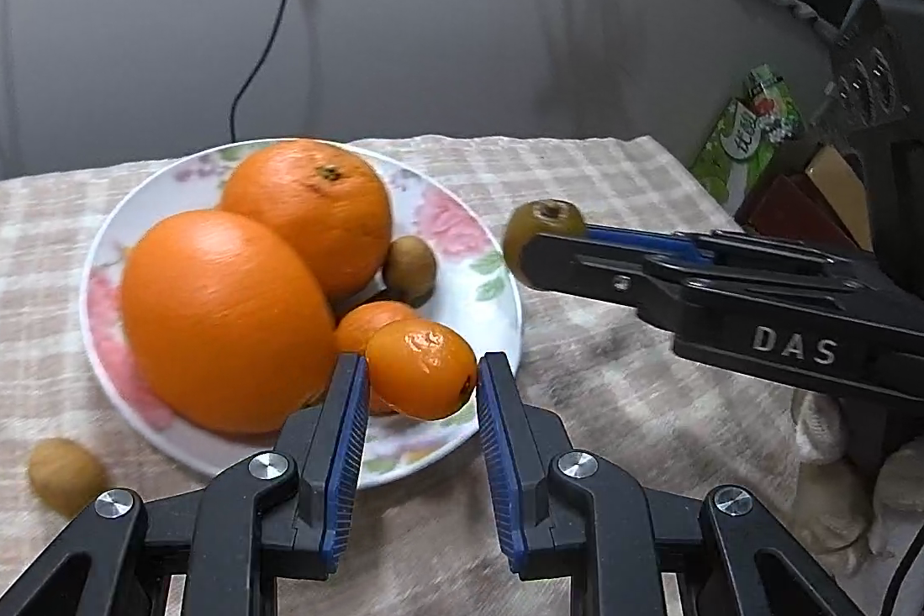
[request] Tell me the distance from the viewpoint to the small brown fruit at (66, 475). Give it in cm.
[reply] 12.3cm
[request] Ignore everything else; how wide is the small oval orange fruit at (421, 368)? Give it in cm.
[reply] 2.5cm
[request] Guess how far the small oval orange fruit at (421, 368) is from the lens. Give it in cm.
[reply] 11.4cm
